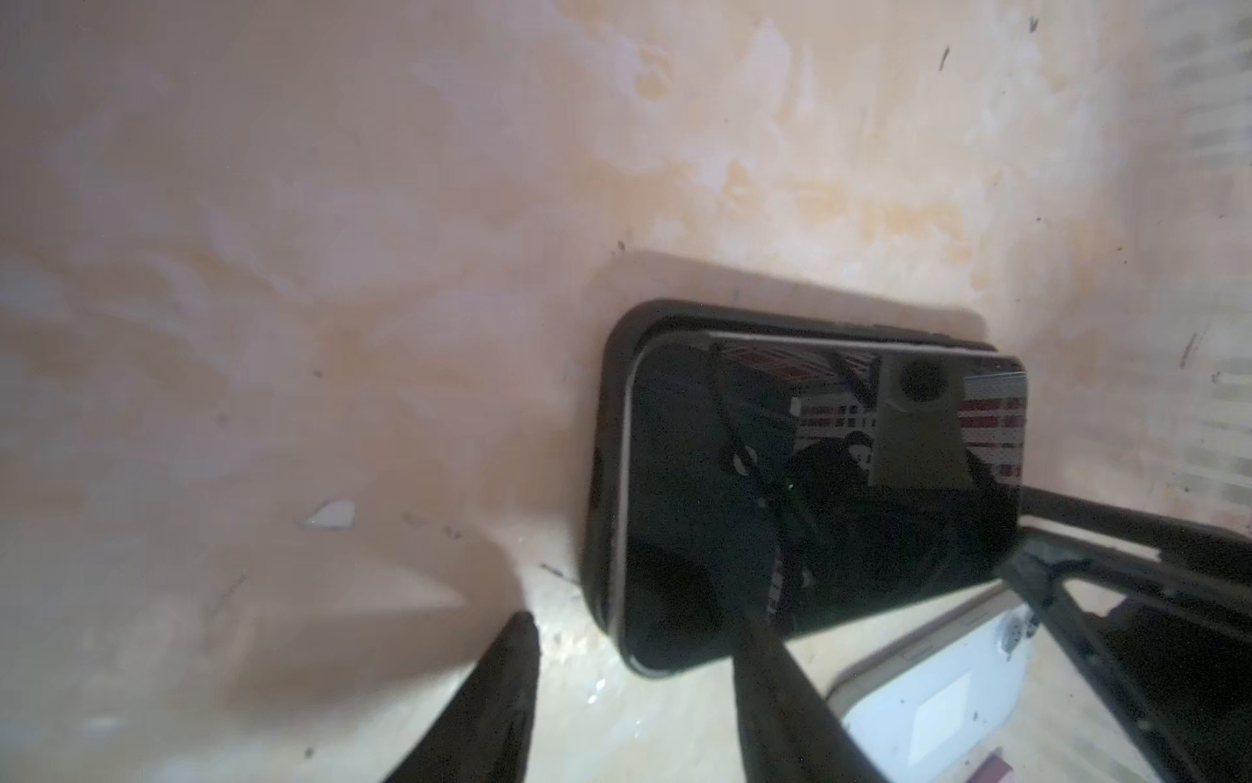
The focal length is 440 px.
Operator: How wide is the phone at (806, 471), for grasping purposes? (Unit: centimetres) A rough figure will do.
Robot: 8 cm
